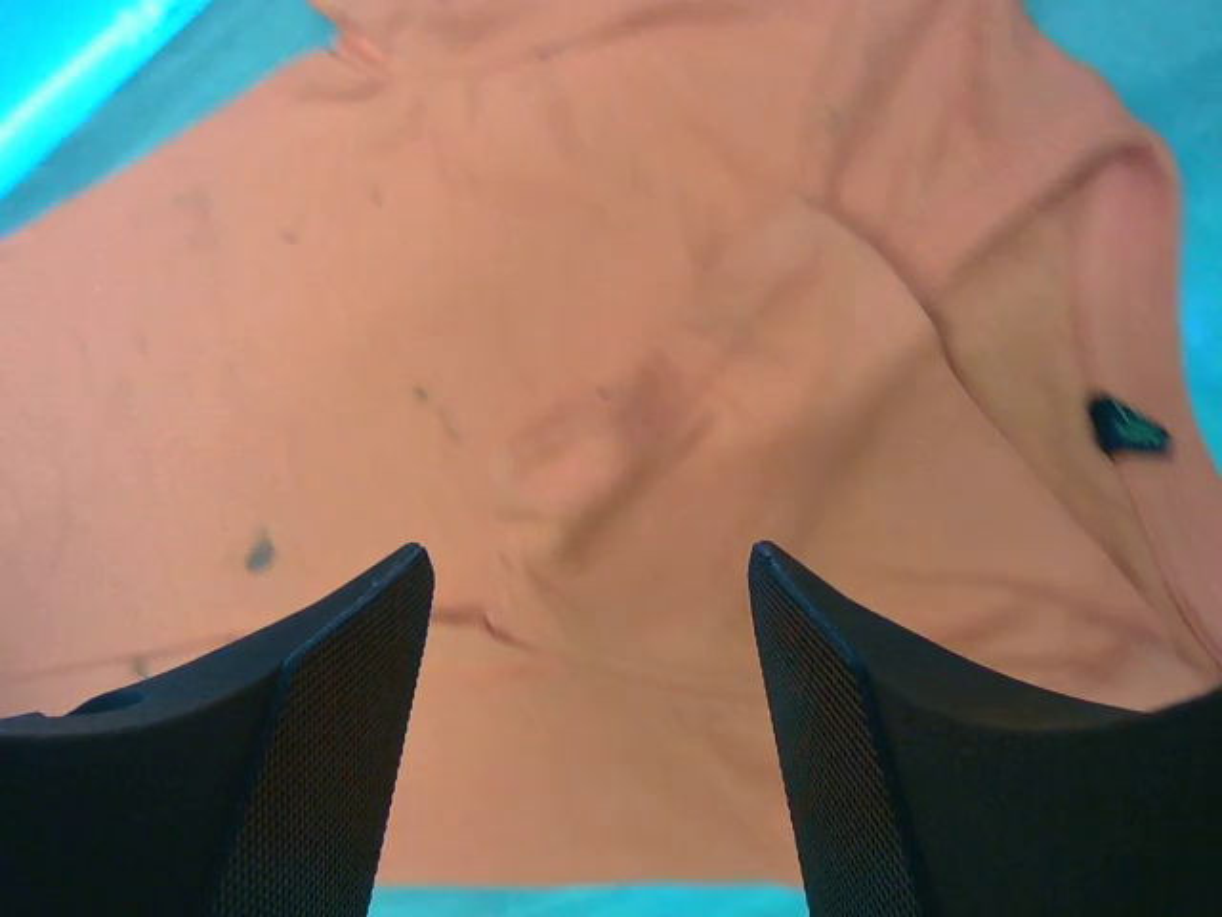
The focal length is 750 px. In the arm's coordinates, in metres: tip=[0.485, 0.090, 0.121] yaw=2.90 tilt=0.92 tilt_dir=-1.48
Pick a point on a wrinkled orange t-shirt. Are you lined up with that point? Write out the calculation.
Wrinkled orange t-shirt: at (629, 381)
Going straight down, the gripper lands at: (722, 515)
Error right in the image ≈ -0.031 m
Error up in the image ≈ 0.044 m
Image right, in the arm's axes = (cos(yaw), sin(yaw)) = (cos(2.90), sin(2.90)) = (-0.971, 0.239)
Image up, in the arm's axes = (-sin(yaw), cos(yaw)) = (-0.239, -0.971)
Move = error right × image right + error up × image up = -0.031 × (-0.971, 0.239) + 0.044 × (-0.239, -0.971) = (0.020, -0.050) m
Target = tip + move = (0.485, 0.090) + (0.020, -0.050) = (0.505, 0.040) m
Length of the move = √(0.020² + (-0.050)²) = 0.054 m
Lined up (within 0.02 m)? 0.054 ≥ 0.02, so no
